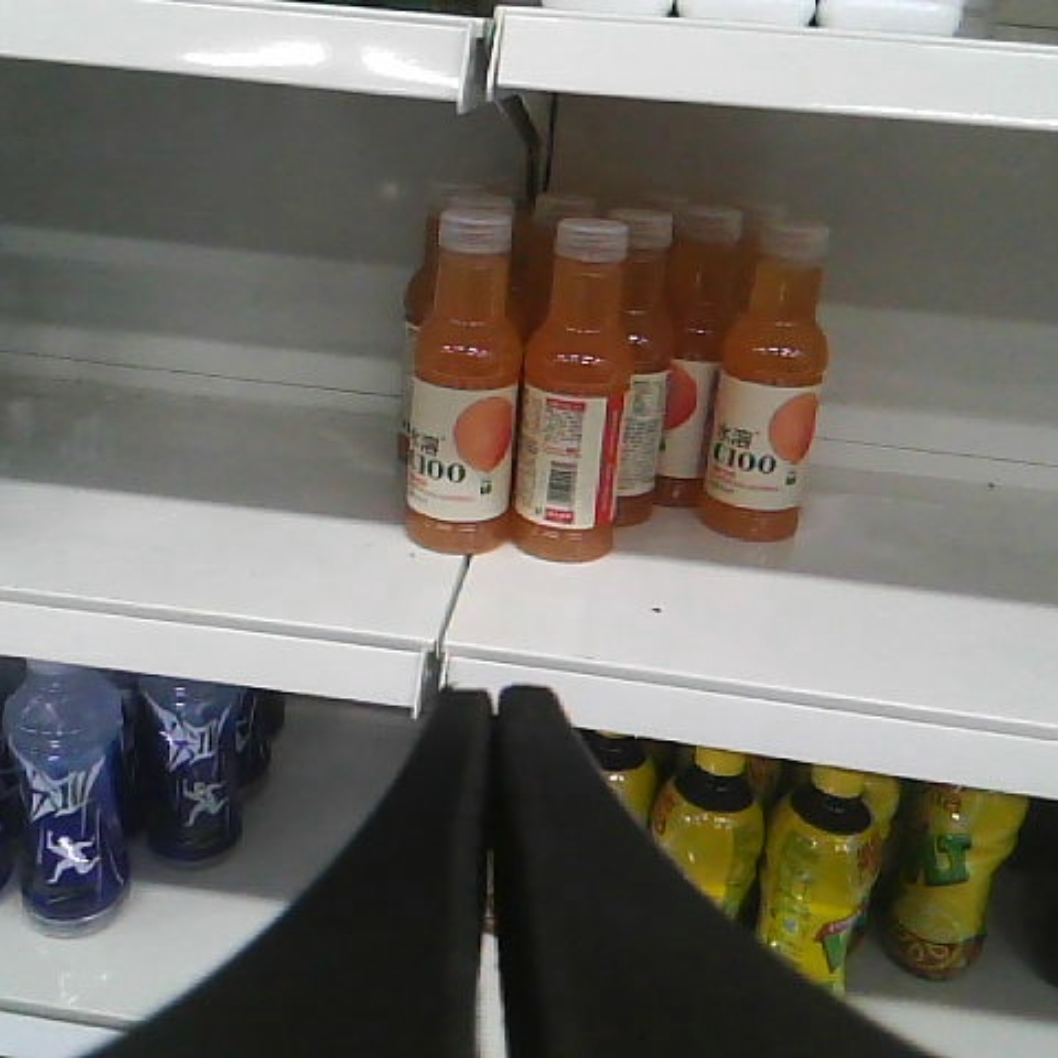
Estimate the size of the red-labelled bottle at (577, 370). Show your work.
Real size: about 19.7 cm
Edge pixels: (557, 558), (595, 218)
Apparent size = sqrt((595 - 557)^2 + (558 - 218)^2) = 342 px
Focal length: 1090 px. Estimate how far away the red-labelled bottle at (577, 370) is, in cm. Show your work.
Distance = focal length * real size / apparent size = 1090 * 19.7 / 342 = 62.8 cm
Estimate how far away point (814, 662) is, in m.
0.569
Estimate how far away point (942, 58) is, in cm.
41.2
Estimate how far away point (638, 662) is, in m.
0.557
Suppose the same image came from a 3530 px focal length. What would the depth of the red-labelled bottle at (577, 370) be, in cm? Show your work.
Distance = focal length * real size / apparent size = 3530 * 19.7 / 342 = 203.3 cm
